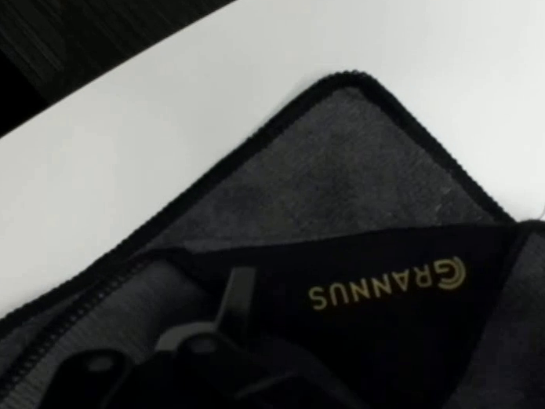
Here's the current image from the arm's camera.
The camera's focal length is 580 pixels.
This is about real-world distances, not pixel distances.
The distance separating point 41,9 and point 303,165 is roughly 1.046 metres.
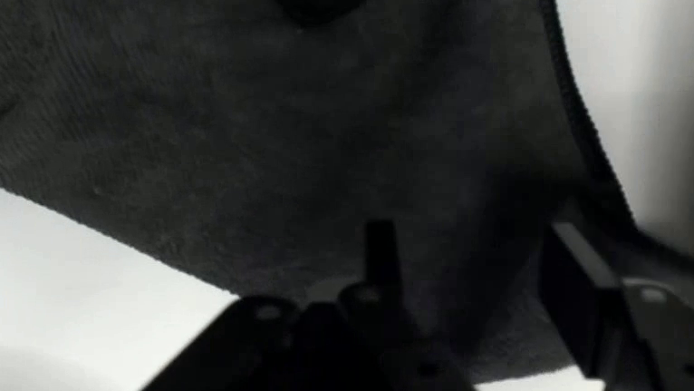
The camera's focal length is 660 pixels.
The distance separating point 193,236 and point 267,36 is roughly 0.068 metres.
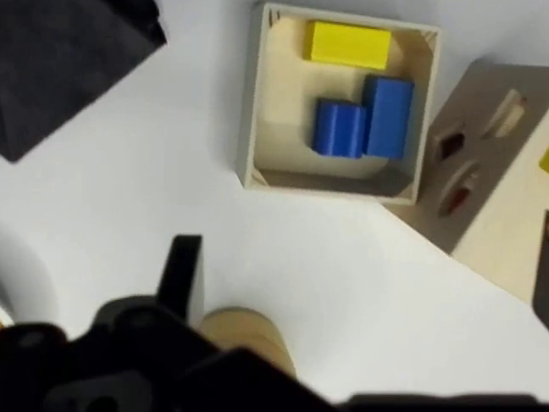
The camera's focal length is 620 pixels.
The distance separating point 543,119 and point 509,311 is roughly 0.248 metres.
